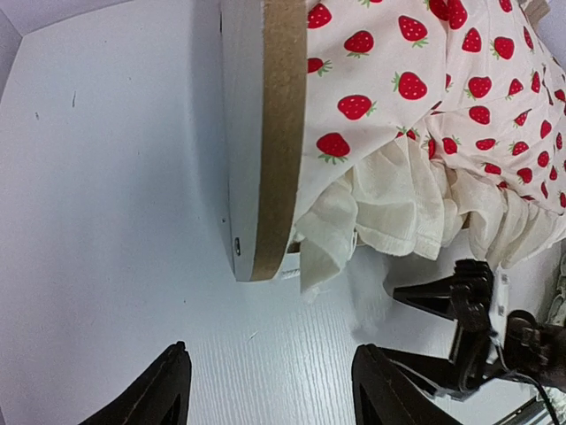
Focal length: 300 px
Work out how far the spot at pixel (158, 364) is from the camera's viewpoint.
0.078 m
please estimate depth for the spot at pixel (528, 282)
0.309 m
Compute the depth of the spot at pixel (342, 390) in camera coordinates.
0.267 m
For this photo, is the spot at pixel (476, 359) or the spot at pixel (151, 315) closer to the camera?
the spot at pixel (476, 359)
